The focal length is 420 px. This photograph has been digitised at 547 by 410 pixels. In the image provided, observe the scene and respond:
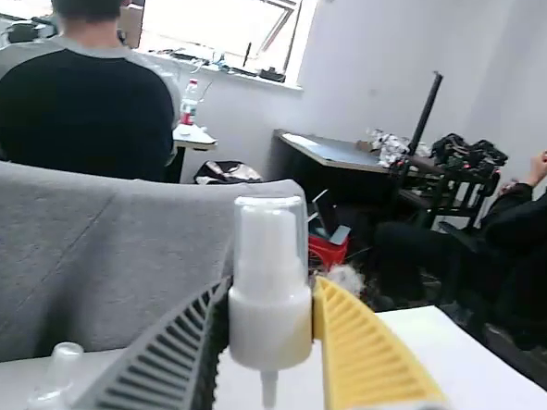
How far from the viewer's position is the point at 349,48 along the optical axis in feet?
7.602

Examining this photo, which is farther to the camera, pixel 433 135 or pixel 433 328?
pixel 433 135

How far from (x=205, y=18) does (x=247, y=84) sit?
1.217 ft

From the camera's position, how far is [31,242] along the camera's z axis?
0.446 m

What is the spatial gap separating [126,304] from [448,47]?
2571mm

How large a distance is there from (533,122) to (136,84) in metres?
2.209

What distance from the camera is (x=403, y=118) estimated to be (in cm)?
260.2

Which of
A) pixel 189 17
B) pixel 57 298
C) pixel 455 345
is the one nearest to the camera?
pixel 57 298

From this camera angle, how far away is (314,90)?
92.22 inches

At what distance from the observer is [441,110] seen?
2.639 meters

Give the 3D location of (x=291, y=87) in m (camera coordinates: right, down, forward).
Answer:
(0.096, -0.640, 2.280)

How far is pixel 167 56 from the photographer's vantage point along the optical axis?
6.344 feet

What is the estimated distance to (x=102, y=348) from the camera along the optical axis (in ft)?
1.568

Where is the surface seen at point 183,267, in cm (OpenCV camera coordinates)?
(-11.2, 7.7, 52.5)

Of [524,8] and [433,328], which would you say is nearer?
[433,328]

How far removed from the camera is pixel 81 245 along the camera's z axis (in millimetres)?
466

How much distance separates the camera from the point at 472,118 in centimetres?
252.4

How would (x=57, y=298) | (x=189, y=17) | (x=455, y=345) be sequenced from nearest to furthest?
(x=57, y=298), (x=455, y=345), (x=189, y=17)

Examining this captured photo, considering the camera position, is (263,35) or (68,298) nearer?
(68,298)

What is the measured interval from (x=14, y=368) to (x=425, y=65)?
102.26 inches

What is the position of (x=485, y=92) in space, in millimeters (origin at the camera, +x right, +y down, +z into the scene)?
(1234, -658, 2459)

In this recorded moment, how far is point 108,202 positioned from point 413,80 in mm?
2420

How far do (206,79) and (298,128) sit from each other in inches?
24.27
